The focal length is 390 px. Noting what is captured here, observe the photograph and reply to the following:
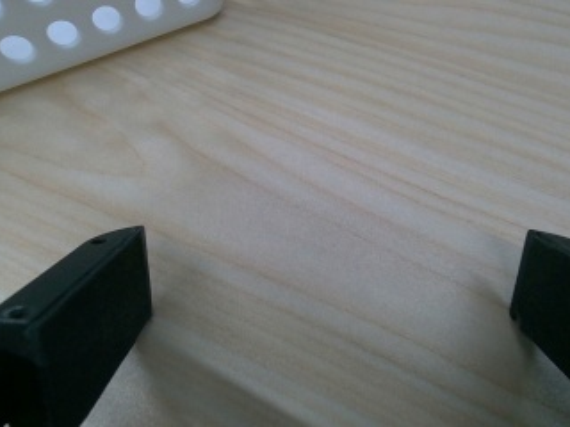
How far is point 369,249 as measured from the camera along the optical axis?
10.7 centimetres

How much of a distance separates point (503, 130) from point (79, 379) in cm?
13.3

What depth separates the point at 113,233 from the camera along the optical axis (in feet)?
0.26

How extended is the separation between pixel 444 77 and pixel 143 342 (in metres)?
0.13

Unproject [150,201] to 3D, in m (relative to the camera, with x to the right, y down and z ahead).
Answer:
(-0.040, -0.003, 0.115)

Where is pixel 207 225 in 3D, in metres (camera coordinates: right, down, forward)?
(-0.022, 0.003, 0.111)

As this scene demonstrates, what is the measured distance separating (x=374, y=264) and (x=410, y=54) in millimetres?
84

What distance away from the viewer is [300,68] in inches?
5.48

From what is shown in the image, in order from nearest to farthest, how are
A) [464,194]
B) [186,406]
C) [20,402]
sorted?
[20,402], [186,406], [464,194]

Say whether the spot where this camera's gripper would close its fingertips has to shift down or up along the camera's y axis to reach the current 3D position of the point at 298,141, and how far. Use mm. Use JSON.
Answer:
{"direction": "up", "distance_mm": 30}

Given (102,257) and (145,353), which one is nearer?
(102,257)

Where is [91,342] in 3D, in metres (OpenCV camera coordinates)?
(-0.032, 0.022, 0.065)

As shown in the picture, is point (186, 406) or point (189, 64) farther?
point (189, 64)

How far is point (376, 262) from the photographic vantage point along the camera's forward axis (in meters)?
0.10

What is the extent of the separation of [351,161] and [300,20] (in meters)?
0.07

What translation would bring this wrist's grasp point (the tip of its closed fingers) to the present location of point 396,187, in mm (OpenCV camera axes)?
(23, -14, 3)

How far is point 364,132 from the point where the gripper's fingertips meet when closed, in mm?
38

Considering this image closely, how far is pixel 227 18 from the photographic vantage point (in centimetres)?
15.2

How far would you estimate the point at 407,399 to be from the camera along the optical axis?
8.9 centimetres

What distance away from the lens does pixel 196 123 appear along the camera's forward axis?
5.06 inches

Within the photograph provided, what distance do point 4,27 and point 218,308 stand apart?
10.4 cm

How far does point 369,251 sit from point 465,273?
26 millimetres

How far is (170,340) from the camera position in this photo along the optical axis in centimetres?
9.7

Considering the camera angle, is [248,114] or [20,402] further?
[248,114]

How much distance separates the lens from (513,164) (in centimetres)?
11.8

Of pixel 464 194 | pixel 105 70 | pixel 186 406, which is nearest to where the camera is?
pixel 186 406

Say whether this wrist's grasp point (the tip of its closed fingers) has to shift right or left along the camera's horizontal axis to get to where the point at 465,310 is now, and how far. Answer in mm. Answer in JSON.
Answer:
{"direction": "right", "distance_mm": 36}
